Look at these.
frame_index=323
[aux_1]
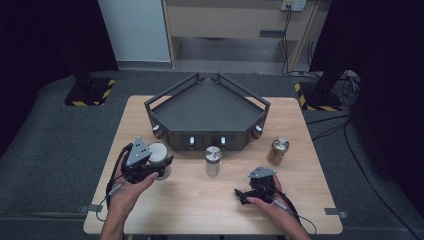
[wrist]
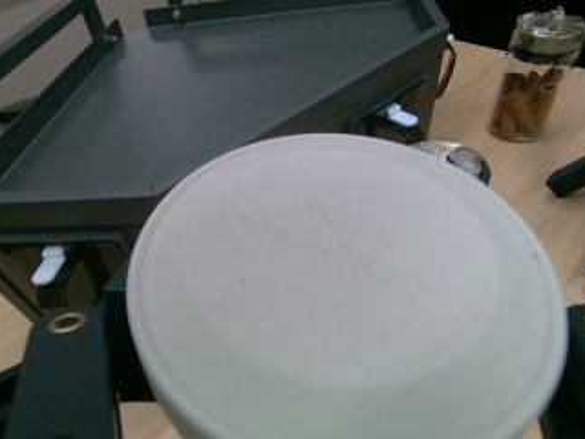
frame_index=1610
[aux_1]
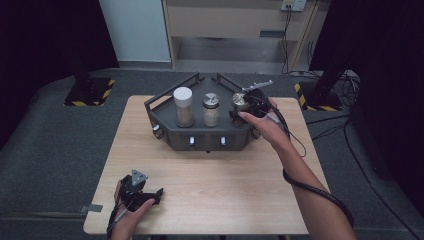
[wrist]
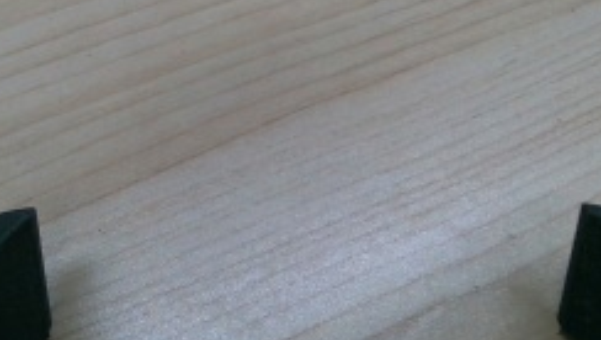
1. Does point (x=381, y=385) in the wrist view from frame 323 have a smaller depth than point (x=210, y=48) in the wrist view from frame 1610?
yep
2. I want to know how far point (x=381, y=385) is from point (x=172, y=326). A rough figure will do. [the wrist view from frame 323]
about 3 centimetres
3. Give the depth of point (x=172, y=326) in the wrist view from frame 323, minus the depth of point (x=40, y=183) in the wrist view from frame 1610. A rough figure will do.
-7 centimetres
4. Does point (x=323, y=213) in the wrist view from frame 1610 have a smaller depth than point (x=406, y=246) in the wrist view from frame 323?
nope
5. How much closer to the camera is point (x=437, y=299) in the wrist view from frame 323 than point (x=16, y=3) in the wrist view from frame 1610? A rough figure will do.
9 centimetres
